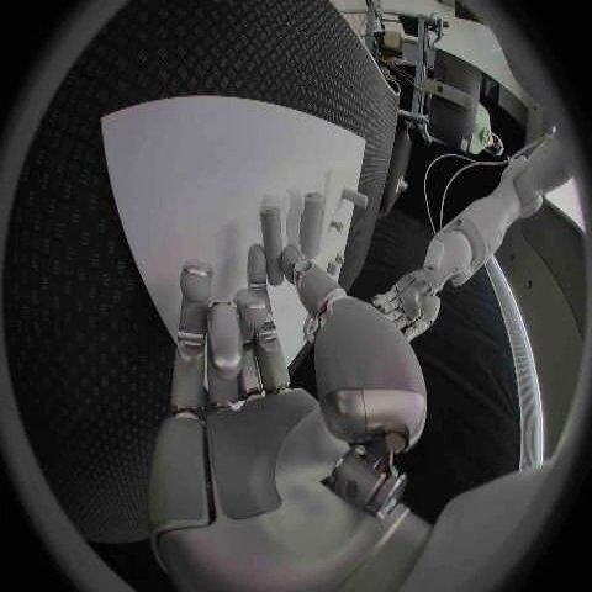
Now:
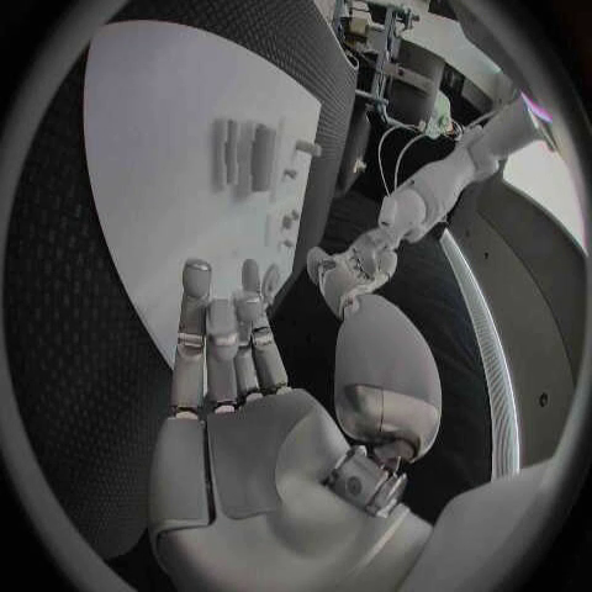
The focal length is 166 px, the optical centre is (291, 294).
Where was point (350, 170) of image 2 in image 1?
[392, 190]
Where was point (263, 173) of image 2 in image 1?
[311, 243]
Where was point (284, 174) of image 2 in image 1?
[330, 226]
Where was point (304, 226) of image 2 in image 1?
[346, 263]
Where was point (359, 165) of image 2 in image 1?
[401, 185]
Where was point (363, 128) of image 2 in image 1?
[404, 146]
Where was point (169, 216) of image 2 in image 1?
[223, 295]
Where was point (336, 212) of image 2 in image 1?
[377, 233]
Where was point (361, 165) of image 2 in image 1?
[403, 185]
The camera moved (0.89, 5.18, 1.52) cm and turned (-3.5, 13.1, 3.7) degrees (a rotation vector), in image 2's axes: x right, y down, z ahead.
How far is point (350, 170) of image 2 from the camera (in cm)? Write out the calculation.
Same point in image 1: (392, 190)
Lens distortion: too large to triangulate
Depth by eye ~ 127.6 cm
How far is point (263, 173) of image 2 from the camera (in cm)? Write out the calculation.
Same point in image 1: (311, 243)
Lens distortion: too large to triangulate
Depth by eye ~ 16.7 cm
